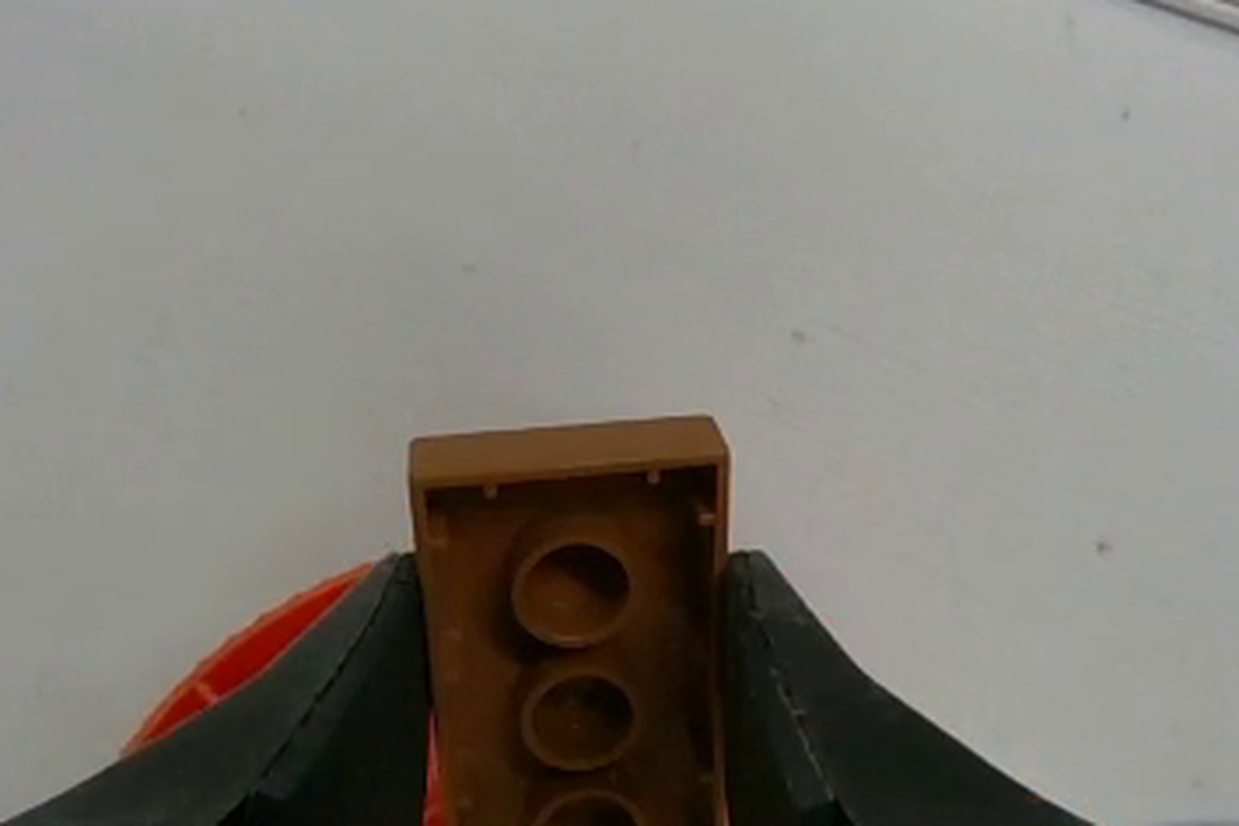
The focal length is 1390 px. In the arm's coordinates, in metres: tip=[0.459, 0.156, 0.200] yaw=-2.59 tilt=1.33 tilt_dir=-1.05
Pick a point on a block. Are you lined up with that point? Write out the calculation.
Block: at (565, 540)
Spot straight below the gripper: (581, 591)
Gap right in the picture ≈ -0.002 m
Gap up in the picture ≈ 0.000 m
Picture right, in the arm's axes = (cos(yaw), sin(yaw)) = (cos(-2.59), sin(-2.59)) = (-0.852, -0.524)
Picture up, in the arm's axes = (-sin(yaw), cos(yaw)) = (0.524, -0.852)
Move = gap right · picture right + gap up · picture up = -0.002 · (-0.852, -0.524) + 0.000 · (0.524, -0.852) = (0.002, 0.001) m
New position = tip + move = (0.459, 0.156) + (0.002, 0.001) = (0.461, 0.157) m
Length of the move = √(0.002² + 0.001²) = 0.002 m
Lined up (within 0.02 m)? 0.002 < 0.02, so yes
